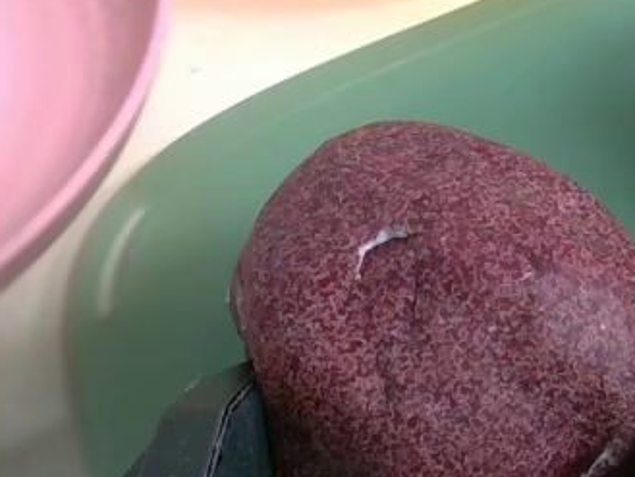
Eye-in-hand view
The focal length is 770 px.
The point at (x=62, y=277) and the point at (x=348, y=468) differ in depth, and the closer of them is the point at (x=348, y=468).
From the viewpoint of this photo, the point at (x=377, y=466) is 8.1 centimetres away.
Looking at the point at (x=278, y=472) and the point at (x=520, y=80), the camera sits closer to the point at (x=278, y=472).
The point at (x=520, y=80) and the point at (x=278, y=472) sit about 12.2 centimetres from each other.
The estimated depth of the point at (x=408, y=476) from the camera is 7.9 centimetres.
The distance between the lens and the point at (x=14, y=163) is 16.0 centimetres.
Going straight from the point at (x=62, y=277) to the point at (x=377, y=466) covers 8.8 centimetres.
